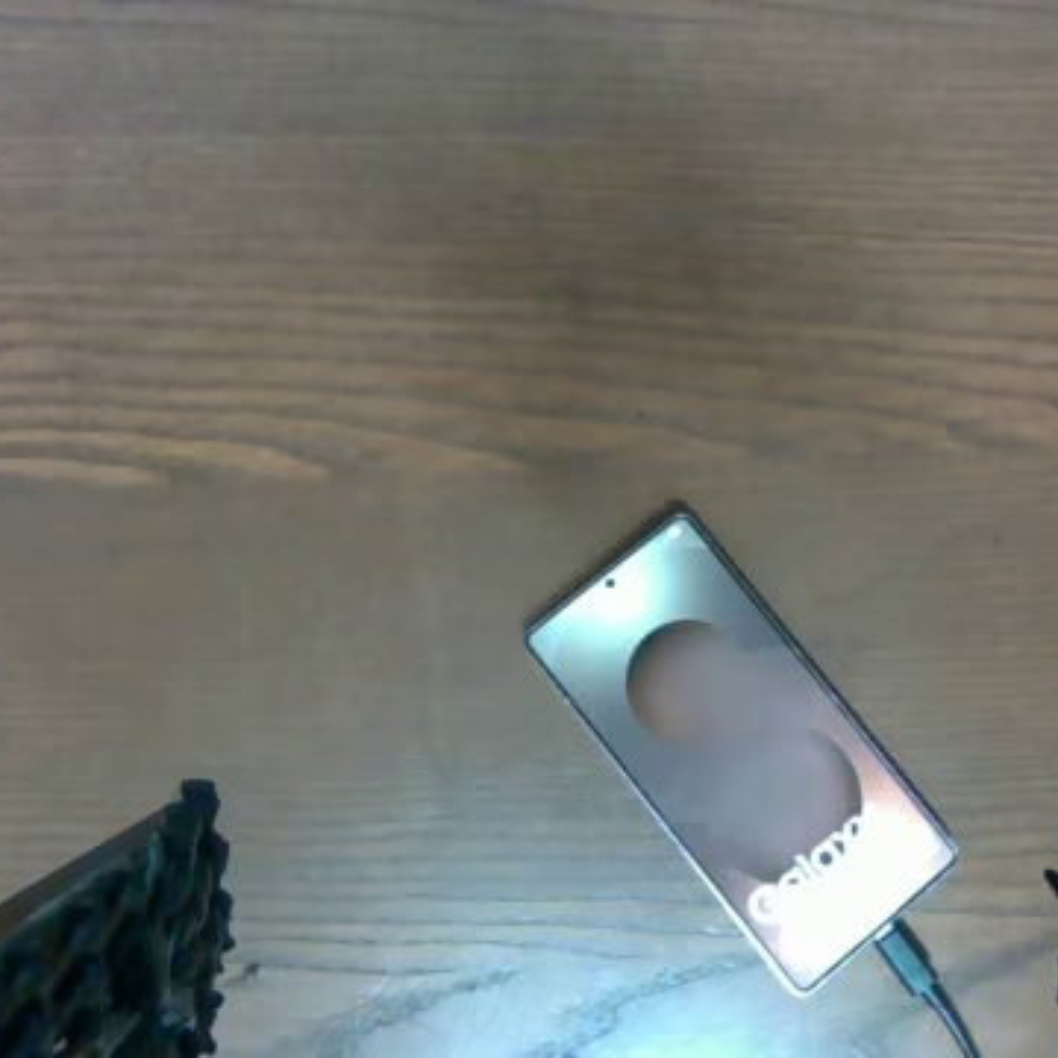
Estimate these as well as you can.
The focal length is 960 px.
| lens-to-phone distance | 14 in |
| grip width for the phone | 3 in |
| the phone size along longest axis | 6 in |
